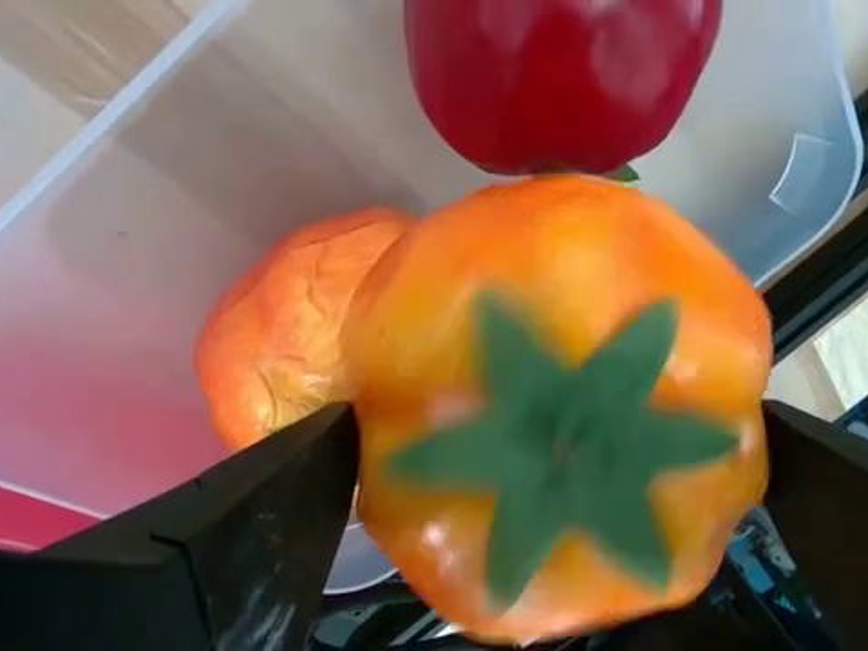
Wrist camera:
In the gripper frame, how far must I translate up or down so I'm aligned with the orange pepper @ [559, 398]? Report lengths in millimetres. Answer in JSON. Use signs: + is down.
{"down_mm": -18}
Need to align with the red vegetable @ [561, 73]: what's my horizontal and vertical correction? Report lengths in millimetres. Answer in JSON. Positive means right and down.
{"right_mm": 1, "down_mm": -62}
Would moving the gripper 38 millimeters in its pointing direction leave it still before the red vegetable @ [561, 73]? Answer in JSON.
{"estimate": false}
